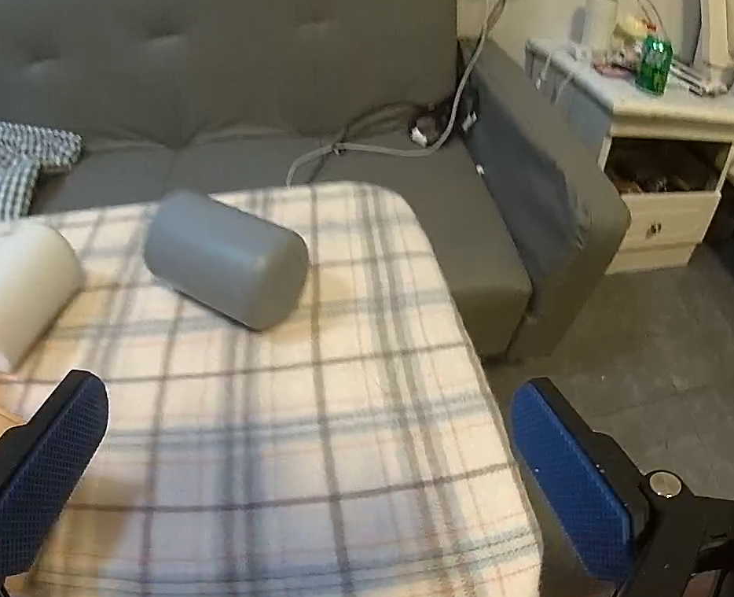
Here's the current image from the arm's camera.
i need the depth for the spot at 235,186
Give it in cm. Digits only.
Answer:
79.4
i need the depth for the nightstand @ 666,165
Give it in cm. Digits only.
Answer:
110.7
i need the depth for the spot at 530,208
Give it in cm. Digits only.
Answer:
68.4
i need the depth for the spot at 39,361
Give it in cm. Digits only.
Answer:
28.6
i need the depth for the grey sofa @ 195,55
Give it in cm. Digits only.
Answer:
80.3
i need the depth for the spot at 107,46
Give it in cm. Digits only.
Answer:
76.0
